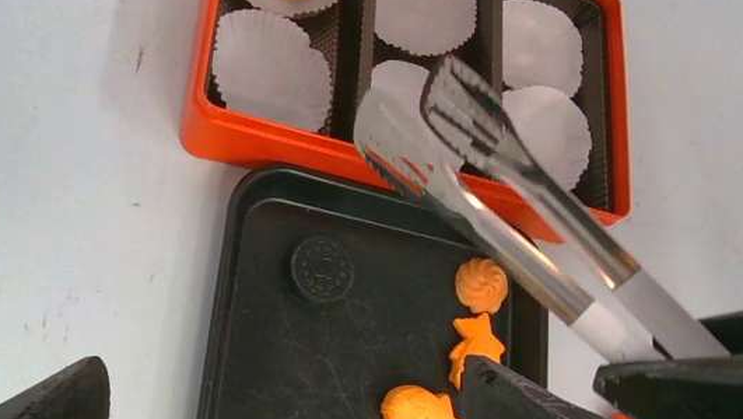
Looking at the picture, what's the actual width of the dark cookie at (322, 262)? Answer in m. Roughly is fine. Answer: 0.04 meters
